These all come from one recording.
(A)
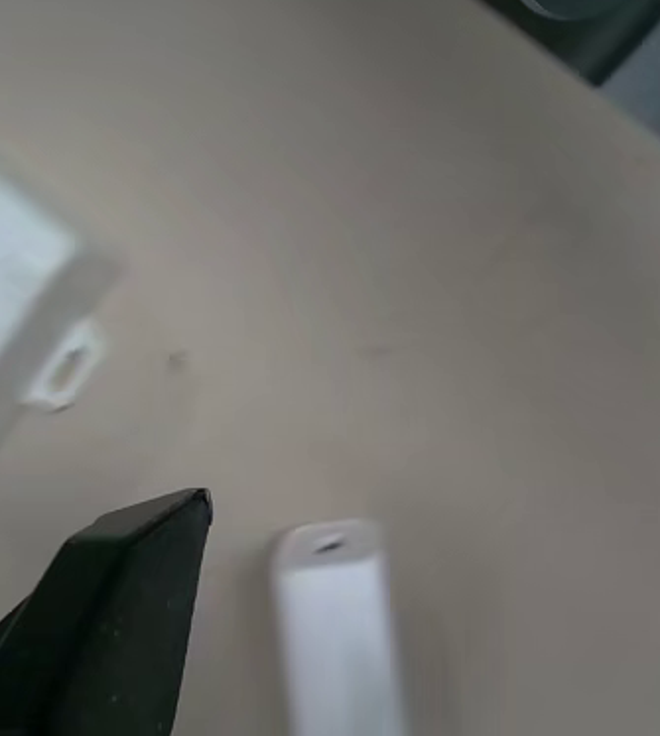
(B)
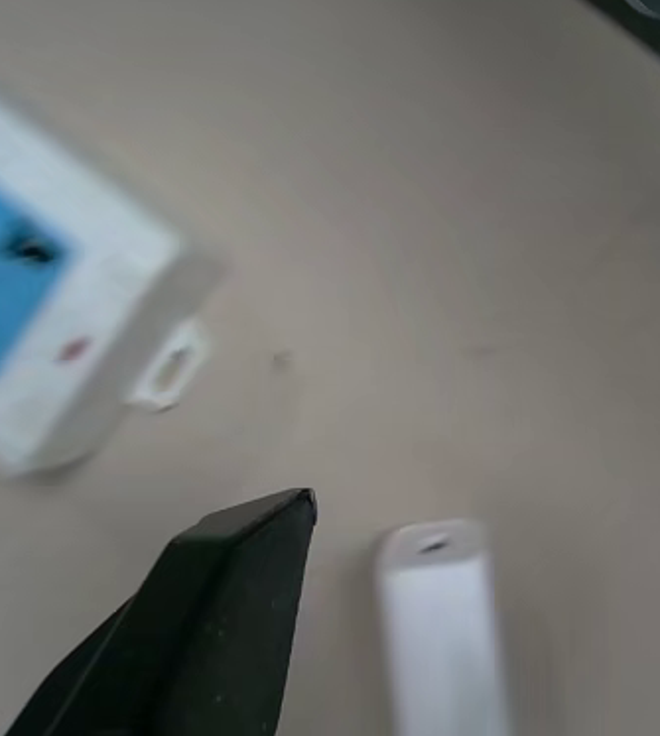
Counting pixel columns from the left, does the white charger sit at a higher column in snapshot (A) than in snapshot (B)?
no
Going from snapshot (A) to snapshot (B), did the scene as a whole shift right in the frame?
yes
